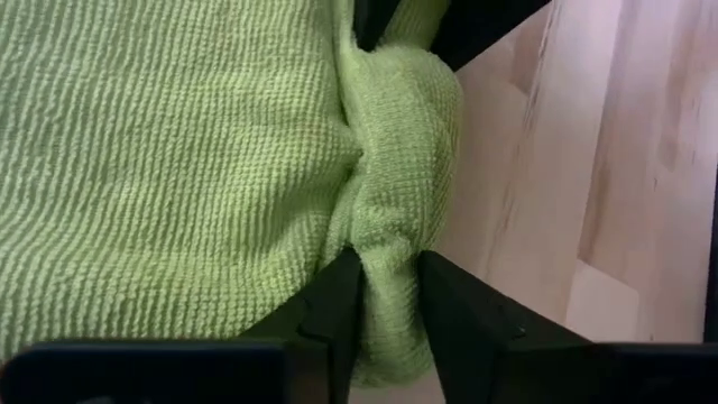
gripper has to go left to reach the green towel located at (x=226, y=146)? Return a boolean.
True

